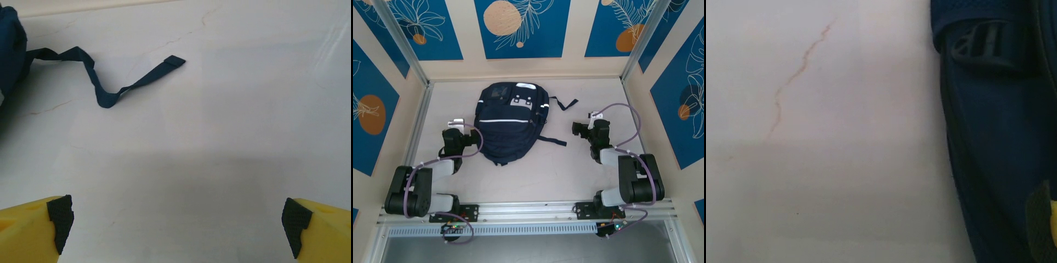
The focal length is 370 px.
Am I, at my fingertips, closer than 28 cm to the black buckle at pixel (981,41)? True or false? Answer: true
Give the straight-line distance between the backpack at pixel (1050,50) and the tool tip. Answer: 12.5 cm
